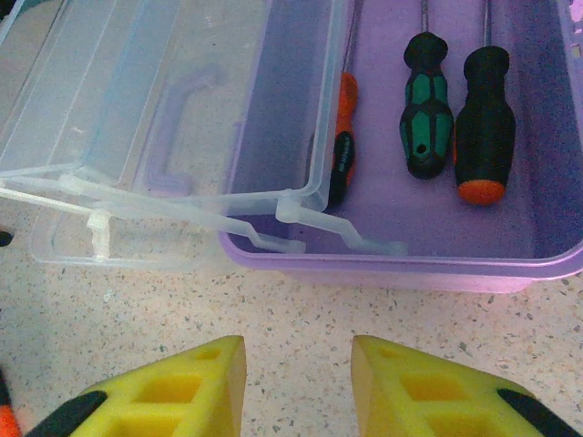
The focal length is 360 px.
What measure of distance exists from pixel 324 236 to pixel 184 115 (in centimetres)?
18.6

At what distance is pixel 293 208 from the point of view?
0.135 meters

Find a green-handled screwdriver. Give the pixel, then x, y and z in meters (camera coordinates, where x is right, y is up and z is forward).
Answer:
(424, 104), at (0.075, 0.068, 0.204)

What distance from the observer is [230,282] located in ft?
0.800

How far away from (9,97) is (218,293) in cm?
45.8

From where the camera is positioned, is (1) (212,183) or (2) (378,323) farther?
(1) (212,183)

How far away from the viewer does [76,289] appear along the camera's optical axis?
296 mm

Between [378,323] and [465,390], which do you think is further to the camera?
[378,323]

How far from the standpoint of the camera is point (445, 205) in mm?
206

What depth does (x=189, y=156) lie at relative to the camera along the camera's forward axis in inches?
11.89

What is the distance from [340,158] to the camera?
0.713ft

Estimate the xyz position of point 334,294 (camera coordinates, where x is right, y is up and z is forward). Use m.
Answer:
(0.025, -0.043, 0.214)

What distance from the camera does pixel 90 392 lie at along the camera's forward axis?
0.064 meters

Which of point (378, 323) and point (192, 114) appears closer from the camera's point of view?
point (378, 323)

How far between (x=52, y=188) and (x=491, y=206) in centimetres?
22.0

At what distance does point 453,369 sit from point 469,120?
0.162 metres

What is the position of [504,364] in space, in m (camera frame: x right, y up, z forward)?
(0.102, -0.069, 0.171)

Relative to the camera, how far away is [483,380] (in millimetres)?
66
